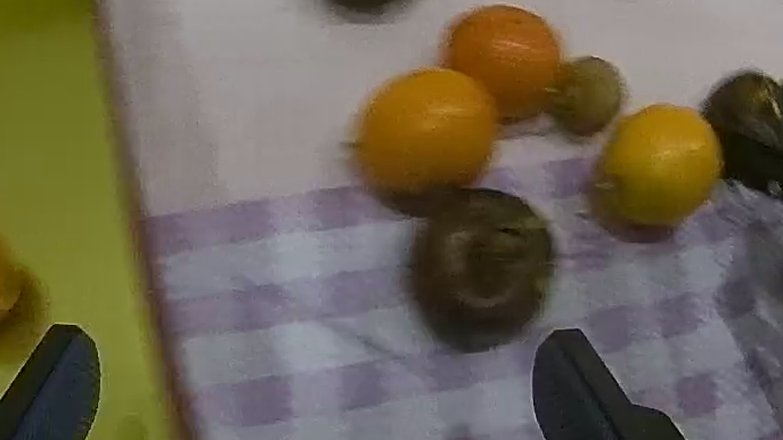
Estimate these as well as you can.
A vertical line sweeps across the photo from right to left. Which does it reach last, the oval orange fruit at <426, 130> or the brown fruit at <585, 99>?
the oval orange fruit
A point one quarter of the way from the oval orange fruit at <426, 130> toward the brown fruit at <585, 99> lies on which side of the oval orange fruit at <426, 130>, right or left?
right
